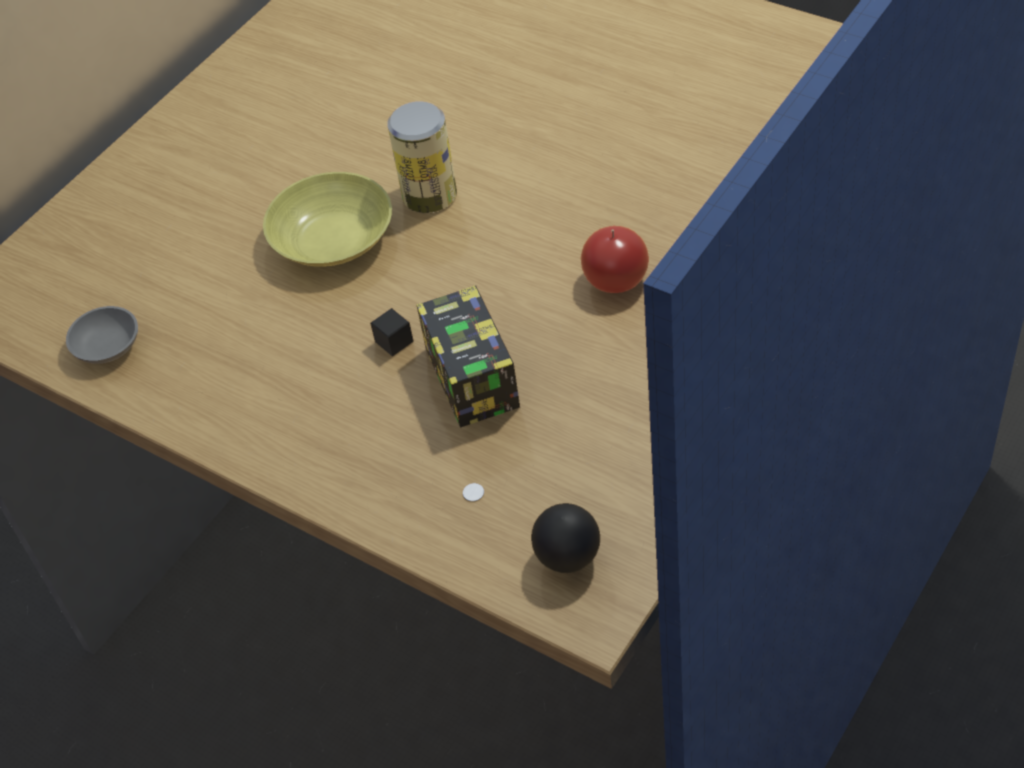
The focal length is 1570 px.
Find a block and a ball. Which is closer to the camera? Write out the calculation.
Block: at (392, 332), depth ≈ 170.0 cm
Ball: at (565, 538), depth ≈ 147.5 cm
Comparison: 147.5 < 170.0
Closer to the camera: ball
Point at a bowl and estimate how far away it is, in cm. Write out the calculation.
Pixel: (102, 334)
Edge pixels: (67, 335), (136, 335)
Size in the image = 136 − 67 = 69 px
True size ≈ 7.7 cm
Distance from the camera = focal length × true size / size in the image = 1570 × 7.7 / 69 = 175.2 cm
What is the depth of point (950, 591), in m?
2.35
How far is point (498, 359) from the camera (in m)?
1.61
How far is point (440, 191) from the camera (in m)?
1.84
